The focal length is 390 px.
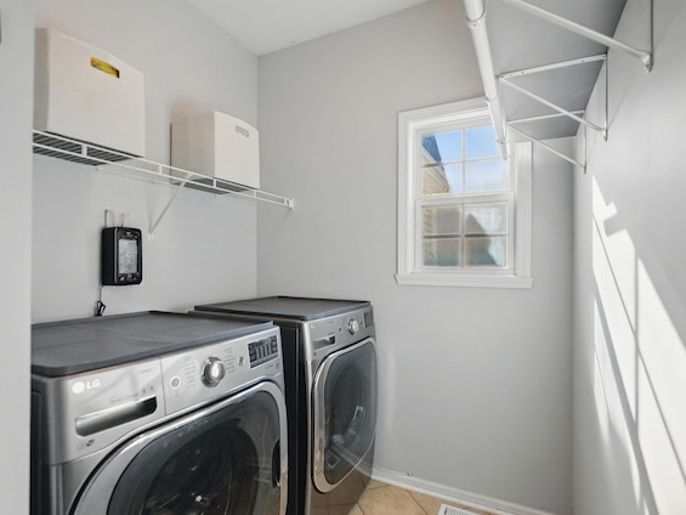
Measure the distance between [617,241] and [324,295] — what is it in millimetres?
1689

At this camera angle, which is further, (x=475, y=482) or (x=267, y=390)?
(x=475, y=482)

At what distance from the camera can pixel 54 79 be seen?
1.33 meters

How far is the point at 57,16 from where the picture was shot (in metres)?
1.61

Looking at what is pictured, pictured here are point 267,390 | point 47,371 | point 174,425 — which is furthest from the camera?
point 267,390

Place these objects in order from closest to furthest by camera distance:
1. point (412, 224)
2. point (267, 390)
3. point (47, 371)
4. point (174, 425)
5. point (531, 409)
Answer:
1. point (47, 371)
2. point (174, 425)
3. point (267, 390)
4. point (531, 409)
5. point (412, 224)

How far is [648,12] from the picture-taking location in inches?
31.2

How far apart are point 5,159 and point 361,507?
7.03 feet

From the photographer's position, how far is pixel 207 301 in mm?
2308

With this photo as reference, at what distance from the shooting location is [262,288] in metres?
2.69

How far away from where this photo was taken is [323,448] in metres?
1.65

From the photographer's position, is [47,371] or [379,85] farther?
[379,85]

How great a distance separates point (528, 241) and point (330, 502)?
1.58 meters

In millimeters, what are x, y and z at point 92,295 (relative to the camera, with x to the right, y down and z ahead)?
(-1107, 171, 1718)

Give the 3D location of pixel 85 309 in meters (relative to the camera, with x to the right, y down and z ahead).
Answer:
(-1.12, 0.23, 1.69)

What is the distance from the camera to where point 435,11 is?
7.21ft

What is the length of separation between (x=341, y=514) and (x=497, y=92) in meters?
1.96

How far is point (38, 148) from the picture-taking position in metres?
1.47

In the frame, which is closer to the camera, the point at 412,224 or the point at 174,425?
the point at 174,425

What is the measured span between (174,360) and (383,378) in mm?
1480

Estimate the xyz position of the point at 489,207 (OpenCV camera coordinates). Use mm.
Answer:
(809, -276, 2158)

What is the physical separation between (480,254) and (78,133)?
1.92 m

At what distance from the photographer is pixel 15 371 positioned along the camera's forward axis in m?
0.69
